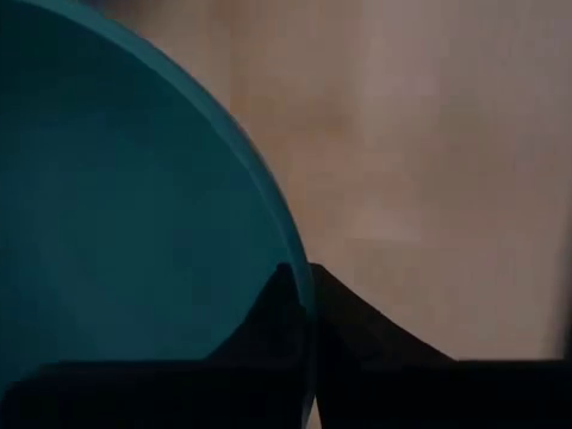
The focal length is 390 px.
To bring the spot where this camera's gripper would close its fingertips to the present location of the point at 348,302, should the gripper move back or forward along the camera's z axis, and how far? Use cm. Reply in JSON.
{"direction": "back", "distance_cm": 2.8}

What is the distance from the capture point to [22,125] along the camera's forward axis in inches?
4.56

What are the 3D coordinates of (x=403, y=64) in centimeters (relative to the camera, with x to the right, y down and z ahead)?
(6.5, -8.3, 21.6)

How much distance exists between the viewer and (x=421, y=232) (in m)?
0.231

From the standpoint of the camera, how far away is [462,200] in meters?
0.221

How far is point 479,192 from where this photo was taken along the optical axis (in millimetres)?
218

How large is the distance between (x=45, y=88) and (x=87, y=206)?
1.49 inches

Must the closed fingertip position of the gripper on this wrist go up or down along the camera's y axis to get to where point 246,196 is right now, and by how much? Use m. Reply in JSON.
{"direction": "up", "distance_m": 0.025}

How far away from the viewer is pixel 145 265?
0.128 m

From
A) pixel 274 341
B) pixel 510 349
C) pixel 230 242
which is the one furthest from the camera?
pixel 510 349

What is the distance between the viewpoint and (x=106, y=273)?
5.13 inches

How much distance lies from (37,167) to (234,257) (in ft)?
0.233

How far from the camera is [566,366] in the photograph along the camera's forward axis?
0.120ft

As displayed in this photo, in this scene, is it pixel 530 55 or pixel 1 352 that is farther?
pixel 530 55

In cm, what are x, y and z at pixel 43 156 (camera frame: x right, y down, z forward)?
(-7.8, -1.9, 12.0)

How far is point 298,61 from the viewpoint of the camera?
0.231m

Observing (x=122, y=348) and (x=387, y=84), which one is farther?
(x=387, y=84)

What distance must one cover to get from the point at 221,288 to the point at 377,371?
7.4 centimetres

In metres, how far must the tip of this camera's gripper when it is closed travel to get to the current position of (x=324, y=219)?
0.138

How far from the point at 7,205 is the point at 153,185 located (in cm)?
5.3

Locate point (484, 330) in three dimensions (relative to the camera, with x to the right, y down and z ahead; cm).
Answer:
(11.7, 6.9, 23.1)

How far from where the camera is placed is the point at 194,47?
24.7 cm

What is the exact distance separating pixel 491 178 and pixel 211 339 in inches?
6.87

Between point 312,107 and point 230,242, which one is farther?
point 312,107

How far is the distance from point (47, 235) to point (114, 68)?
0.064 meters

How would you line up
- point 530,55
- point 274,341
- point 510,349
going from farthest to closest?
1. point 510,349
2. point 530,55
3. point 274,341

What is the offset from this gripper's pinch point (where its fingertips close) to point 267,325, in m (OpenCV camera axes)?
(-0.009, 0.000, -0.040)
